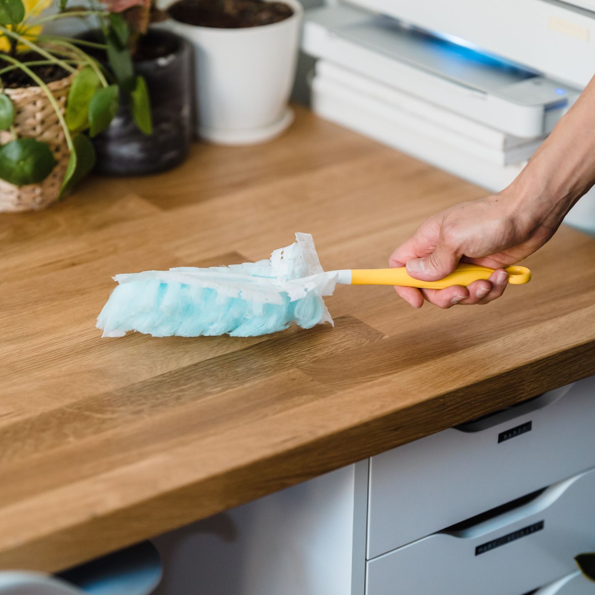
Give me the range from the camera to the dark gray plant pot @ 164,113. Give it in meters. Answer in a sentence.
The dark gray plant pot @ 164,113 sits 1.169 meters from the camera.
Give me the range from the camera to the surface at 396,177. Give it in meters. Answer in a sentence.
The surface at 396,177 sits 1.192 meters from the camera.
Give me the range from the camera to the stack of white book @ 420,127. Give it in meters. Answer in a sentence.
The stack of white book @ 420,127 sits 1.215 meters from the camera.
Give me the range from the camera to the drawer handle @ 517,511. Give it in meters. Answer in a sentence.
The drawer handle @ 517,511 sits 1.004 meters from the camera.
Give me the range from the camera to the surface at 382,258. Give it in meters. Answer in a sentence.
The surface at 382,258 sits 1.035 meters from the camera.
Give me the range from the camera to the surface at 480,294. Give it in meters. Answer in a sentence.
The surface at 480,294 sits 0.917 meters from the camera.
